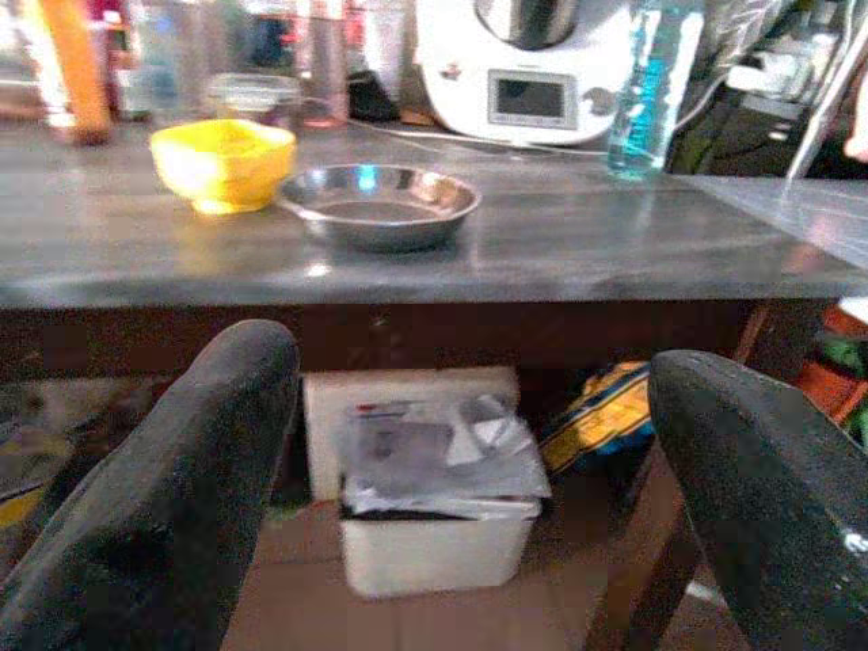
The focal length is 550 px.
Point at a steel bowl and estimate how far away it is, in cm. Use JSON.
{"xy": [377, 204], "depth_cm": 45.6}
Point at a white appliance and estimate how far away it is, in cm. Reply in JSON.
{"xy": [528, 71], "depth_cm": 73.5}
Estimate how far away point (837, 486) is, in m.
0.061
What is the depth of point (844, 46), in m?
0.695
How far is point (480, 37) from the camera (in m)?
0.736
